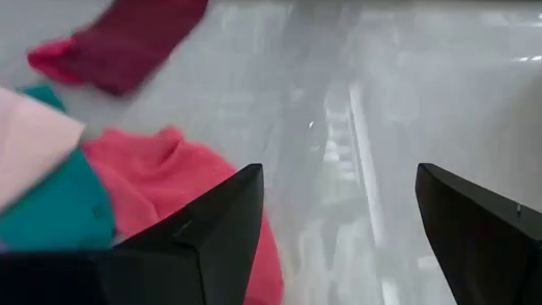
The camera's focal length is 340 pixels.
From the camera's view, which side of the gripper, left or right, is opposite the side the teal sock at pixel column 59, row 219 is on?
right
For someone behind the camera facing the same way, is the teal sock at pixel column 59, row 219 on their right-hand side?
no
